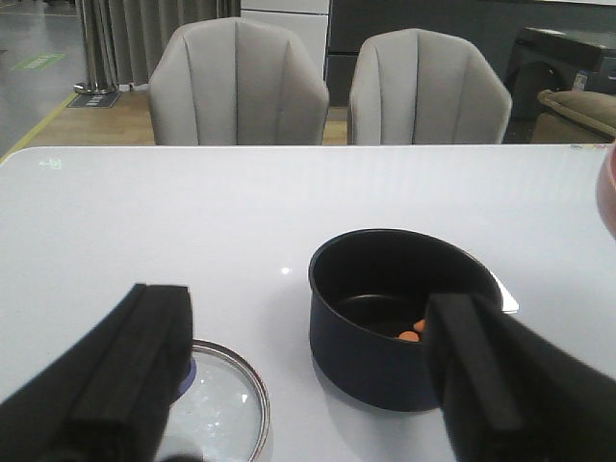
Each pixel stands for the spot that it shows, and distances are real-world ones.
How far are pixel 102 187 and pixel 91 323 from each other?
0.31 metres

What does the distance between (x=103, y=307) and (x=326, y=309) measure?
253 millimetres

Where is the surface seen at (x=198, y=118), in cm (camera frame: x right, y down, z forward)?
(-30.7, -25.3, 132.0)

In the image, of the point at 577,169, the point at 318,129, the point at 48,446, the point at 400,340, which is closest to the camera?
the point at 48,446

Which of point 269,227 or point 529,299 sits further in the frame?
point 269,227

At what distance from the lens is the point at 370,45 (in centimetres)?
134.8

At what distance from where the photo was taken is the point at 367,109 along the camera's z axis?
51.59 inches

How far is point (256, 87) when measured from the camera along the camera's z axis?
1.34 meters

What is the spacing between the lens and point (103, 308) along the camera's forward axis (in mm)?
492

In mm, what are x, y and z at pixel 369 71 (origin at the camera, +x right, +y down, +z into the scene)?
(168, -384, 1319)

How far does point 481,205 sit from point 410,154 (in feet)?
0.71

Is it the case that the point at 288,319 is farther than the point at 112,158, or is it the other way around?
the point at 112,158

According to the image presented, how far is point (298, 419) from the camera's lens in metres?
0.39

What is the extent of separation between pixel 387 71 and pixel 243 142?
1.523 feet

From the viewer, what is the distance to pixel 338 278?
0.50m

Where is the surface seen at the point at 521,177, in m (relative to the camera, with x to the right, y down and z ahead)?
(0.387, -0.058, 0.866)

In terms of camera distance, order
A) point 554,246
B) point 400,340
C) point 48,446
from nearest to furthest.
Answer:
point 48,446 → point 400,340 → point 554,246

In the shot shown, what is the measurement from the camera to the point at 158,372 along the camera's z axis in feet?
0.30

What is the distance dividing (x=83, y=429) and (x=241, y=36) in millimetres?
1368

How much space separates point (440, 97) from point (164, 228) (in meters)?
1.03

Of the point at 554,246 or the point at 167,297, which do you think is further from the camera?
the point at 554,246

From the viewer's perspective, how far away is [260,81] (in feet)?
4.39

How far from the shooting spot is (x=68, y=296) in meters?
0.50
